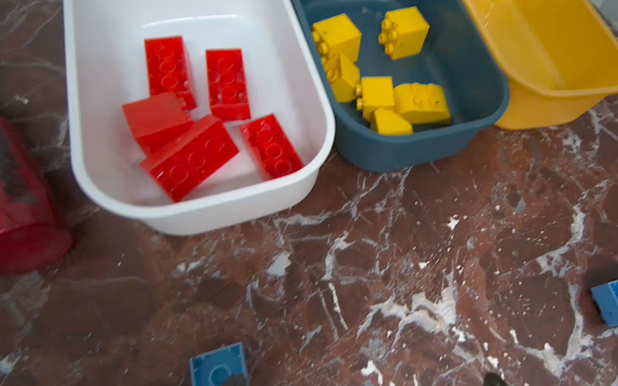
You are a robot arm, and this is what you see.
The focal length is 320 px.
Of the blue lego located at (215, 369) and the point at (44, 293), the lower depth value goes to the blue lego located at (215, 369).
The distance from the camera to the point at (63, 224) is 9.5 inches.
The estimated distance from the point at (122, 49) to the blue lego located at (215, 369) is 10.7 inches.
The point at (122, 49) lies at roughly 12.9 inches from the camera.
